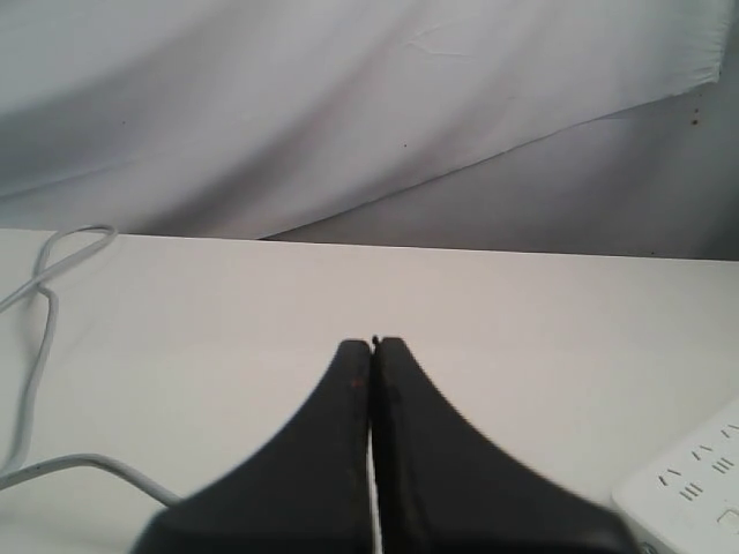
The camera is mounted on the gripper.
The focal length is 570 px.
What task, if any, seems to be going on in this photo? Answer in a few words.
No clear task; gripper held over table
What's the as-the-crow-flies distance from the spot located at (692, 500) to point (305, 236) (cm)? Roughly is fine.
around 77 cm
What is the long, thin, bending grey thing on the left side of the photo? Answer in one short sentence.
It is a grey cable.
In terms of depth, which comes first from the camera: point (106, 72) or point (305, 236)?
point (106, 72)
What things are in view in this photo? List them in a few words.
Black gripper, grey cable, white table, white slotted object, hanging cloth
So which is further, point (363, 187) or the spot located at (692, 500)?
point (363, 187)
